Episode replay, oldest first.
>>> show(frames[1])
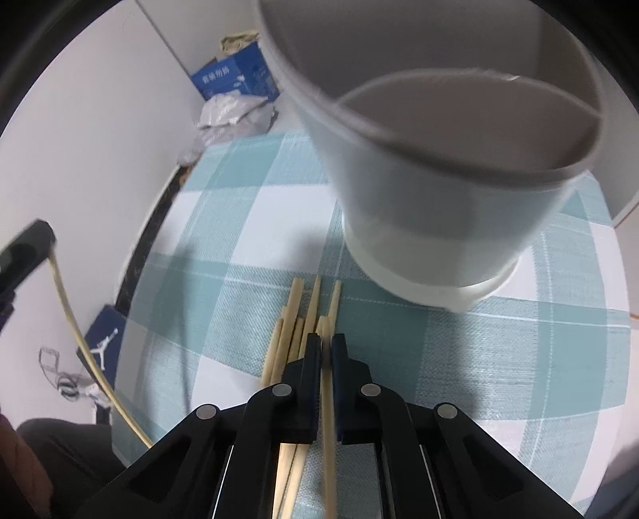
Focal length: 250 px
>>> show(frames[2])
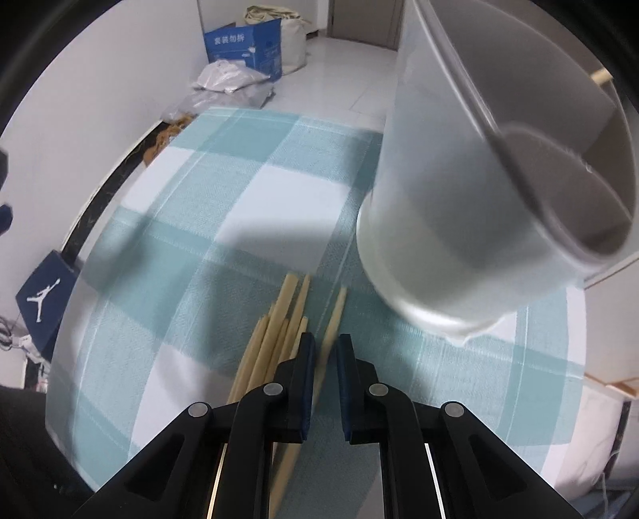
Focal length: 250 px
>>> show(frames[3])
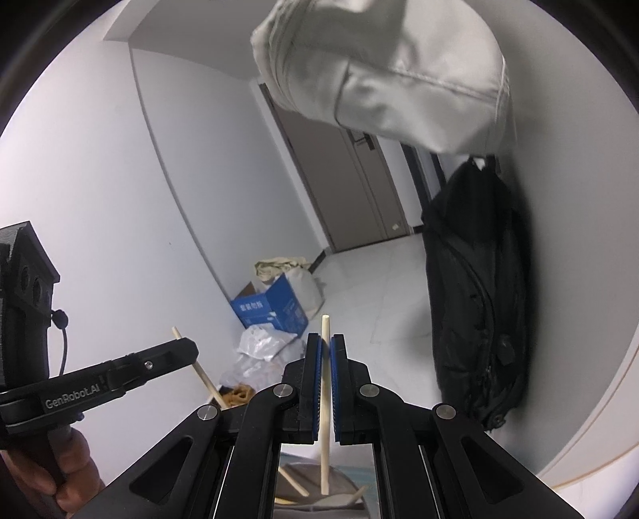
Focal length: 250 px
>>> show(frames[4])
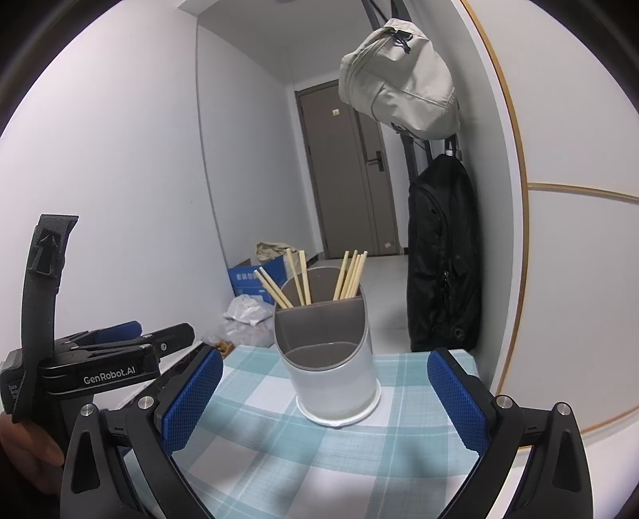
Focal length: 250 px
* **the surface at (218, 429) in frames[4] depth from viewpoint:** 27.4 cm
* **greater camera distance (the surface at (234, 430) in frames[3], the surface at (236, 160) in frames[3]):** The surface at (236, 160) in frames[3]
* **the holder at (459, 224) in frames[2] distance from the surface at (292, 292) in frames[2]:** 9.6 cm
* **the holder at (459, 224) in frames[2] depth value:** 5.8 cm
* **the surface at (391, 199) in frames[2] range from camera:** 8.4 cm
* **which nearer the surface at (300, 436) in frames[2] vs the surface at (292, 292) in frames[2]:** The surface at (300, 436) in frames[2]
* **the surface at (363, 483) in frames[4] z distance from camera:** 18.2 cm
